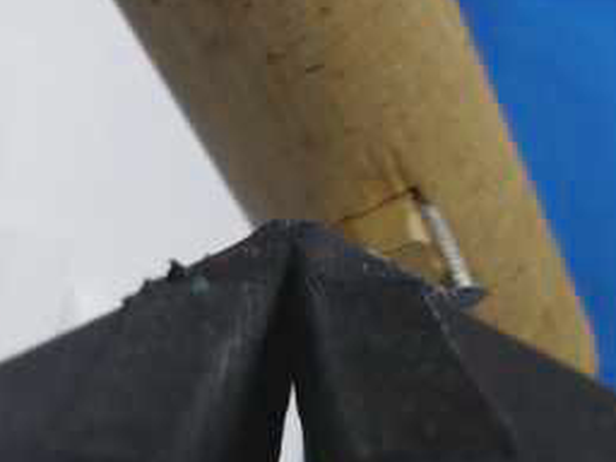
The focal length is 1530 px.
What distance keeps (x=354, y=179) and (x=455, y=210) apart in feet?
0.06

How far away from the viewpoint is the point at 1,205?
0.55 m

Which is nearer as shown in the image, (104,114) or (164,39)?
(164,39)

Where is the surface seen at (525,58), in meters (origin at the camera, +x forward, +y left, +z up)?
(0.711, -0.099, 0.077)

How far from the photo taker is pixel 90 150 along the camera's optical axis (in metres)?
0.59

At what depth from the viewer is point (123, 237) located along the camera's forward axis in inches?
21.55

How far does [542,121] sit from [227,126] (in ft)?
1.55

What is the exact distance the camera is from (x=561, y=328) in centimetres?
25.5

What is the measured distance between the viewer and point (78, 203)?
55.9 centimetres

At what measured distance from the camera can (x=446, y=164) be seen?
22.2cm

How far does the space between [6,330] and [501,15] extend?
351 mm

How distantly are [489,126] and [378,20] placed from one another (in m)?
0.03

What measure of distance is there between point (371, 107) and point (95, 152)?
387mm

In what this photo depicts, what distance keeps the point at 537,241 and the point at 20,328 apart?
0.26m

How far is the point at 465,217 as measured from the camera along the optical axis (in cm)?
22.7

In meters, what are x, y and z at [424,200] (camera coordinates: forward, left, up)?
(0.222, -0.017, 0.004)

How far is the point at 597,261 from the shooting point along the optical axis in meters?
0.60

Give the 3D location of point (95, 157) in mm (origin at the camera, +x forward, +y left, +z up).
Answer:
(583, 80, 27)

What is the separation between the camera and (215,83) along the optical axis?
206mm

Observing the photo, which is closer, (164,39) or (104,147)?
(164,39)
